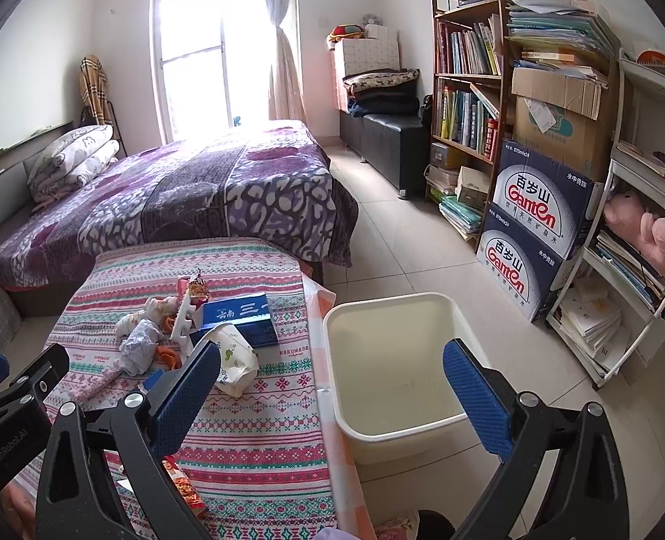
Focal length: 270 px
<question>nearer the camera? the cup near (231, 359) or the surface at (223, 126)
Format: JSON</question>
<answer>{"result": "cup near (231, 359)"}</answer>
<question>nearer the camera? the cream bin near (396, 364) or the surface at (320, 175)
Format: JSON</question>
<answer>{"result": "cream bin near (396, 364)"}</answer>
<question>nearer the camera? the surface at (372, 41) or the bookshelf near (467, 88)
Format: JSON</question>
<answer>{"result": "bookshelf near (467, 88)"}</answer>
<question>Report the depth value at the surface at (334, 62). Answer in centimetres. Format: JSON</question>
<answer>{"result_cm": 185.8}</answer>
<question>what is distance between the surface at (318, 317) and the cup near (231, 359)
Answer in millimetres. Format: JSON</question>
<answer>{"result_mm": 155}</answer>
